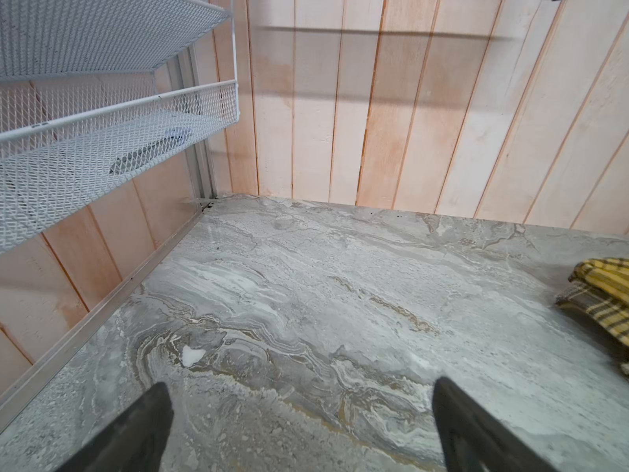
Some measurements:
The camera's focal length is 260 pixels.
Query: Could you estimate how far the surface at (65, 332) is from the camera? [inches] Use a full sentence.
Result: The z-distance from the camera to the surface at (65, 332) is 11.2 in.
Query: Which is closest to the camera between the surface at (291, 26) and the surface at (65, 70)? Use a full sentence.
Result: The surface at (291, 26) and the surface at (65, 70) differ in depth, and the closer of them is the surface at (65, 70).
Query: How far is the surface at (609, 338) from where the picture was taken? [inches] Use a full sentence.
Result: From where the picture was taken, the surface at (609, 338) is about 10.5 in away.
